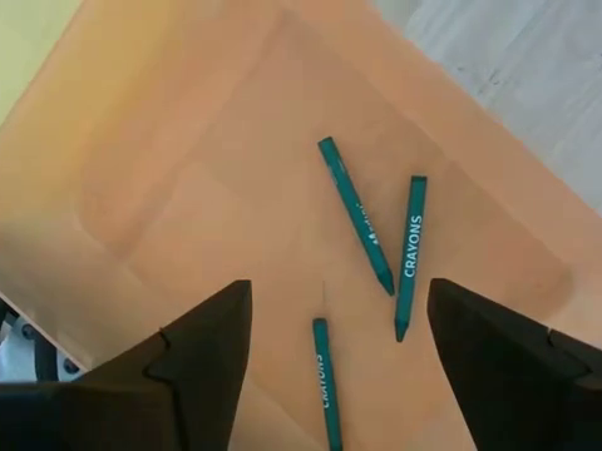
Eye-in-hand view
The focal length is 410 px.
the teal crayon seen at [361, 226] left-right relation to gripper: Right.
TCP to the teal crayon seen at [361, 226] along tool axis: 10.0cm.
